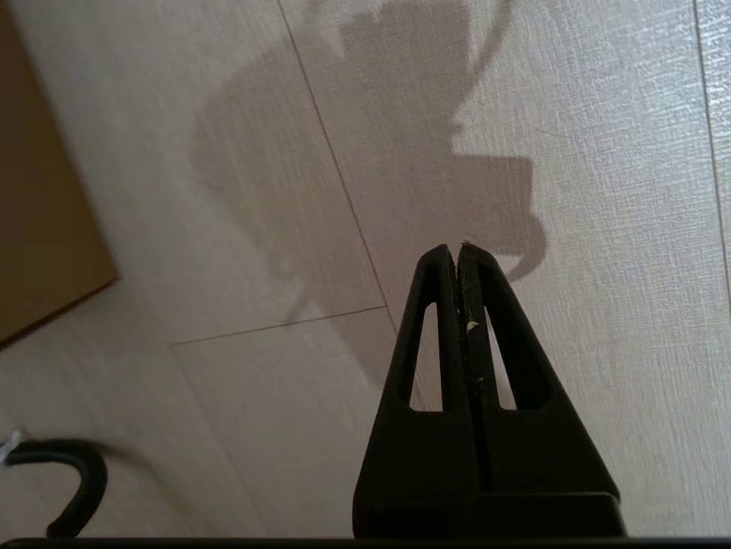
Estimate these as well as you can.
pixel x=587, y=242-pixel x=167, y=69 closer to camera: Pixel x=587, y=242
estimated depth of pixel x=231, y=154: 0.338 m
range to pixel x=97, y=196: 0.389 m
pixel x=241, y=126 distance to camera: 0.327 m
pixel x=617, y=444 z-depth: 0.324 m
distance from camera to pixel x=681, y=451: 0.310 m
